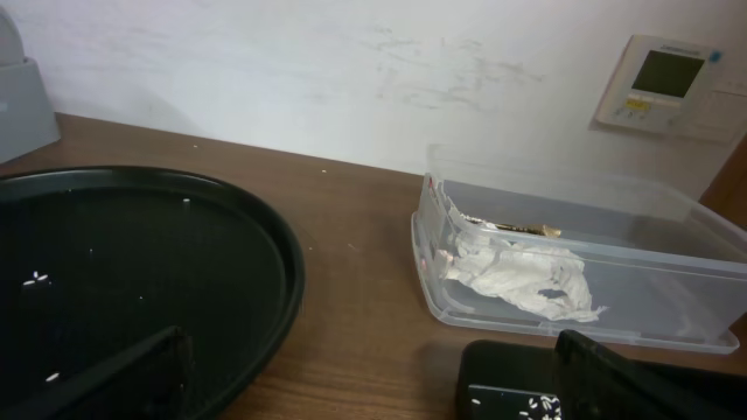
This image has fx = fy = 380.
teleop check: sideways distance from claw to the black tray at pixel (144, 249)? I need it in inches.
Maybe 8.6 in to the left.
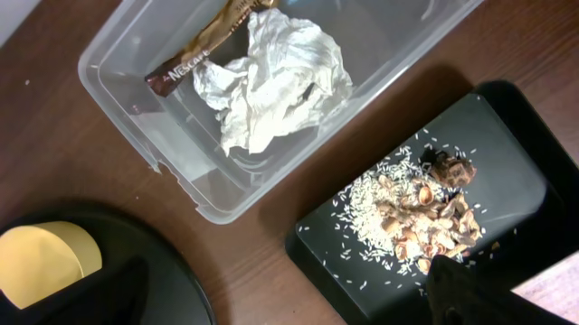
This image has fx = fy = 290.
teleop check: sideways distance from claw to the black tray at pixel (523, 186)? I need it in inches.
Maybe 9.8 in to the right.
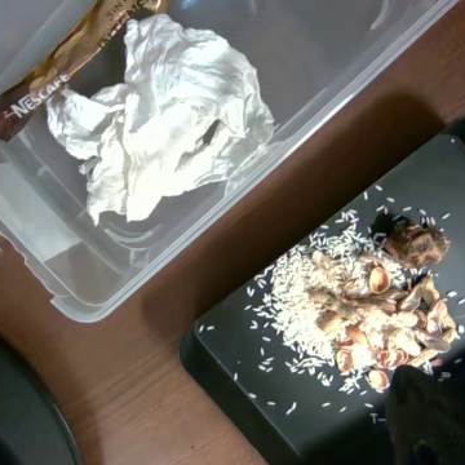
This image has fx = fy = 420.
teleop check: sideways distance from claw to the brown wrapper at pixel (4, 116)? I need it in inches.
Maybe 5.2 in to the left.
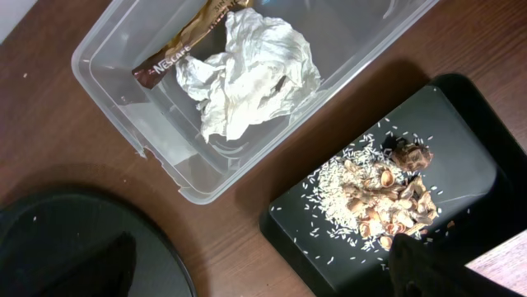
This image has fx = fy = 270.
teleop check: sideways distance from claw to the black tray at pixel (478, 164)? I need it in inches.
Maybe 9.9 in to the right.
